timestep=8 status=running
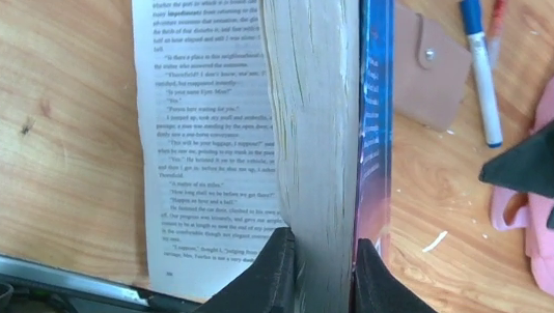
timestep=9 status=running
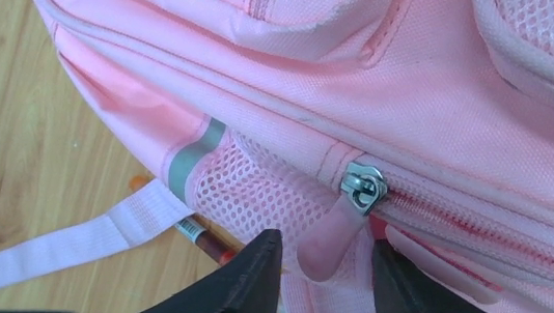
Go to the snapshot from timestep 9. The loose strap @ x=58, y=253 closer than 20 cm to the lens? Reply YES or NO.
NO
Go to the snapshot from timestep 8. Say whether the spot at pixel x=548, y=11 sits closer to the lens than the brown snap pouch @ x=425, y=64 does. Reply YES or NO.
NO
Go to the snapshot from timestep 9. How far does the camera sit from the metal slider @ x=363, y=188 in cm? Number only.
11.4
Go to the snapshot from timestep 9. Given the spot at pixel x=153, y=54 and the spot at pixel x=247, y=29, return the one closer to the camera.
spot at pixel x=247, y=29
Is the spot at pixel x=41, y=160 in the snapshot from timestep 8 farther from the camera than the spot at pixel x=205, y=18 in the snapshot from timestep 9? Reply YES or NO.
YES
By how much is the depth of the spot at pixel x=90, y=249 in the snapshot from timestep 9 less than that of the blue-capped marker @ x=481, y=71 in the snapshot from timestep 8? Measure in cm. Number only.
11.1
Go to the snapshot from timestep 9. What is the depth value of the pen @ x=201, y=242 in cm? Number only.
24.0
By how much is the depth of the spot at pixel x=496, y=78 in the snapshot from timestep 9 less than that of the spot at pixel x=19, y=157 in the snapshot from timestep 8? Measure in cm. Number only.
17.4
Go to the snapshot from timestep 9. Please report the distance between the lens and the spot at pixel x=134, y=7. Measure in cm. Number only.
16.7
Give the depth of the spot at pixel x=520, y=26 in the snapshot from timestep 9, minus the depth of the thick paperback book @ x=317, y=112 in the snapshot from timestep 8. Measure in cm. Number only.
-2.5
